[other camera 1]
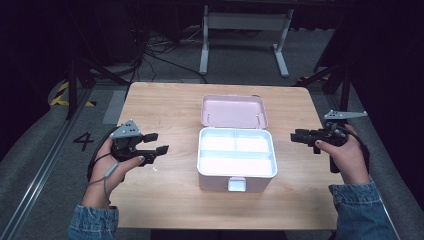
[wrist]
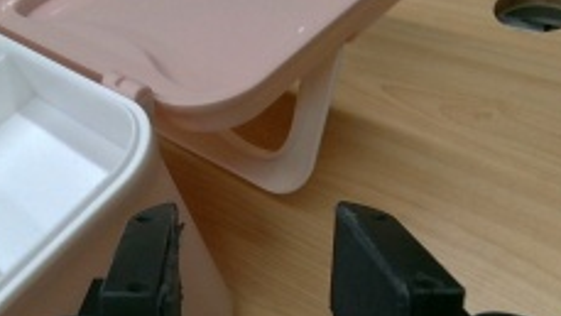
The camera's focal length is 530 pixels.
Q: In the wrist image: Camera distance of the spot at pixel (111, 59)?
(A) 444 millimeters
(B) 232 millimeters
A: B
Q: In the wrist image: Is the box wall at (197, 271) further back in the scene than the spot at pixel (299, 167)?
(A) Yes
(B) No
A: B
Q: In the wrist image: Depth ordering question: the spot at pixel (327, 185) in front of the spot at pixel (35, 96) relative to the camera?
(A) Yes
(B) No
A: B
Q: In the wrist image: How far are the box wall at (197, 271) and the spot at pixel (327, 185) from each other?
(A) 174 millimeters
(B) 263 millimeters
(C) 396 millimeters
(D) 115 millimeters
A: D
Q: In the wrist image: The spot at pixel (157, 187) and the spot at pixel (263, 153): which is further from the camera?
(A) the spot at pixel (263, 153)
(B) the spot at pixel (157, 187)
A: A
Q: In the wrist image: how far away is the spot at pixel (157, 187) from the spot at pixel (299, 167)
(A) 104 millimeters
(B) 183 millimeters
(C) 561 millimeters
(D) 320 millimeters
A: A
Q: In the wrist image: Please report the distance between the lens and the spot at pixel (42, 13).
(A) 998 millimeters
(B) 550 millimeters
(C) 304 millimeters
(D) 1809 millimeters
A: C
